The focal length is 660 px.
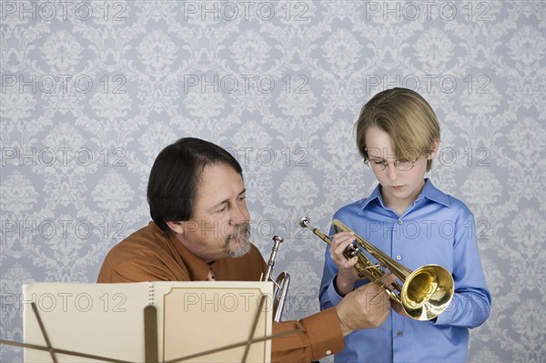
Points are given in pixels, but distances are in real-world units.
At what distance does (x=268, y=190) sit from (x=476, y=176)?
3.17 ft

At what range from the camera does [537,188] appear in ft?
10.3

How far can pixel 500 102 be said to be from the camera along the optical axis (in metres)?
3.08

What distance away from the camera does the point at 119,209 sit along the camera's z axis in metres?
3.06

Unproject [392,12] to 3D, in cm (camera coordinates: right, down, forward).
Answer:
(55, -77, 304)

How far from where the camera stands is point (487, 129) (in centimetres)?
307

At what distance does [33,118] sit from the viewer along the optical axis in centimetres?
306

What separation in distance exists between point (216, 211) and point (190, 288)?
676 mm

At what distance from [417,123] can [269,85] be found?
1.19 metres

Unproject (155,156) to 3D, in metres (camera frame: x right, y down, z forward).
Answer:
(-0.54, -0.11, 3.03)

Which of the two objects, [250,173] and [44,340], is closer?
[44,340]

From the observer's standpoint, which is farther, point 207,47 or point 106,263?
point 207,47

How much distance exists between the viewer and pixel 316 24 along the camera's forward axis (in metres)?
3.03

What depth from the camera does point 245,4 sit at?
303 centimetres

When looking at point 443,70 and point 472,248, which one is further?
point 443,70

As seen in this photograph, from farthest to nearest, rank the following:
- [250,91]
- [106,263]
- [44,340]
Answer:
[250,91]
[106,263]
[44,340]

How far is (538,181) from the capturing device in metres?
3.12

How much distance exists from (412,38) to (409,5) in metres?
0.15

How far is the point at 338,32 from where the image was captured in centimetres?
304

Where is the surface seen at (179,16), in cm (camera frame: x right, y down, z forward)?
(-43, -75, 303)

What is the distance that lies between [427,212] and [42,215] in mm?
1865

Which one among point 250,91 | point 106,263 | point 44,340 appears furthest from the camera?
point 250,91

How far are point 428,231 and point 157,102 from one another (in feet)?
5.05
